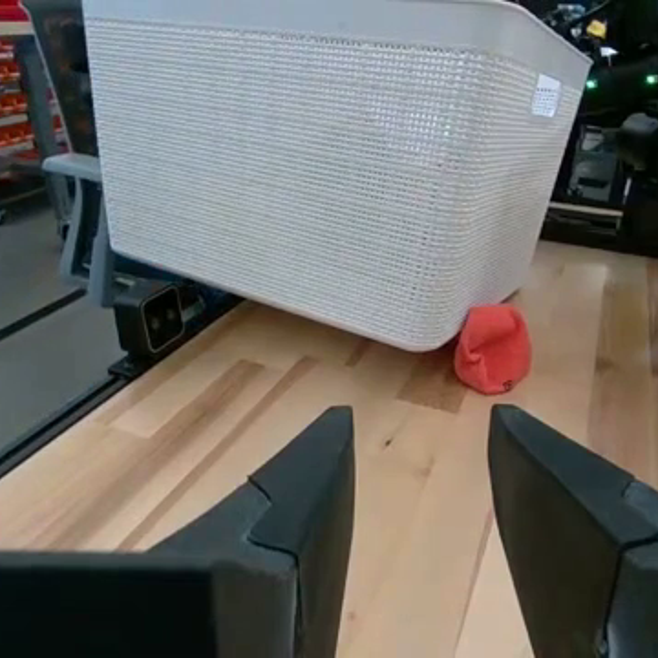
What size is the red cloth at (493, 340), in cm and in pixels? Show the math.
Actual span ~ 6.7 cm
Edges: (493, 306), (493, 393)
Span in pixels = 393 - 306 = 87 px
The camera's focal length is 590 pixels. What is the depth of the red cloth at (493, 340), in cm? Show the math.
Distance from the camera = focal length * actual span / span in pixels = 590 * 6.7 / 87 = 45.4 cm
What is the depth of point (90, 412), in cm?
40.6
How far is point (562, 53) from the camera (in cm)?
42.4
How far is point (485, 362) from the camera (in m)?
0.446
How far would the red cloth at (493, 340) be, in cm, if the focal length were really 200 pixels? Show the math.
Distance from the camera = focal length * actual span / span in pixels = 200 * 6.7 / 87 = 15.4 cm
